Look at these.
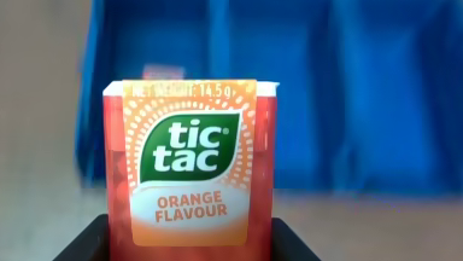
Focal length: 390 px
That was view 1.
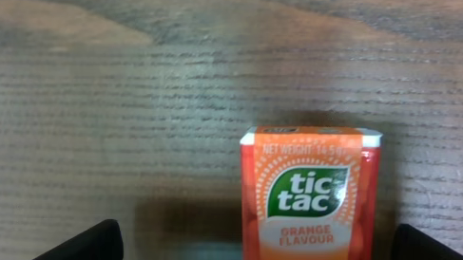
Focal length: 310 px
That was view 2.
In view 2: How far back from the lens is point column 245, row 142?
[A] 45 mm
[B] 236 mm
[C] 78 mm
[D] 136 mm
C
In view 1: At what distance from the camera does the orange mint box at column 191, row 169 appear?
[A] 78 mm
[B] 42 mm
A
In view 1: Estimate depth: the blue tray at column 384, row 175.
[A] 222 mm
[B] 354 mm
B
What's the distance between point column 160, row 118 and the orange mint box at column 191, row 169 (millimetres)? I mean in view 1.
12 mm
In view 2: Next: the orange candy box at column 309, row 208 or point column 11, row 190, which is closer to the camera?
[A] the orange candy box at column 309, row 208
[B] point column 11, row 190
A
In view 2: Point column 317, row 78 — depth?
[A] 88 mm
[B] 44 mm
A
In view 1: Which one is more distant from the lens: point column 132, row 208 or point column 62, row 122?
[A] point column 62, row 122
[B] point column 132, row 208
A
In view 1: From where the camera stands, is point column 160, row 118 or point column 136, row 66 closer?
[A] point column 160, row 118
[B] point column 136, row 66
A
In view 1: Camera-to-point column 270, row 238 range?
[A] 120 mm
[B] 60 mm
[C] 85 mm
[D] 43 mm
C
